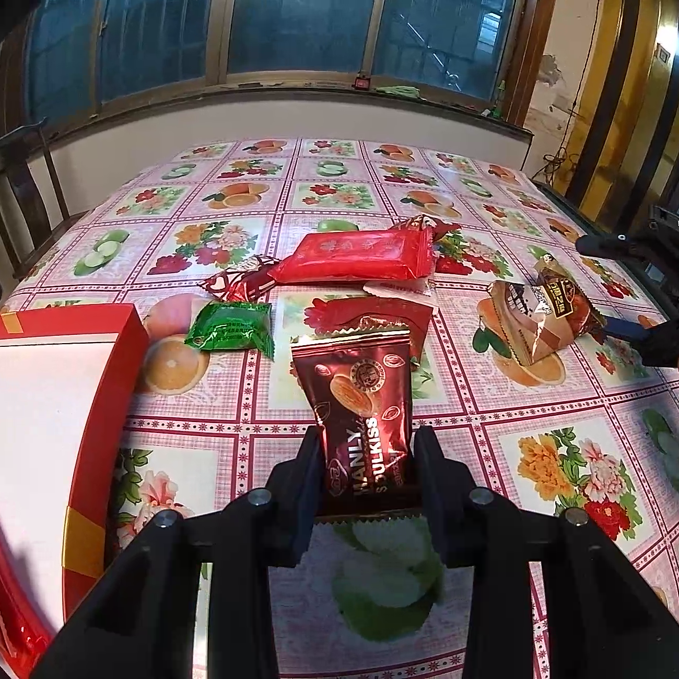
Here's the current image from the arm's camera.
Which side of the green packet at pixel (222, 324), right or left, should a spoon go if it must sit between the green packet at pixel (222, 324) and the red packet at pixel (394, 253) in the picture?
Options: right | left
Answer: right
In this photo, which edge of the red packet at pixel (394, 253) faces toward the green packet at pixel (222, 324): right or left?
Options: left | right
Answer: left
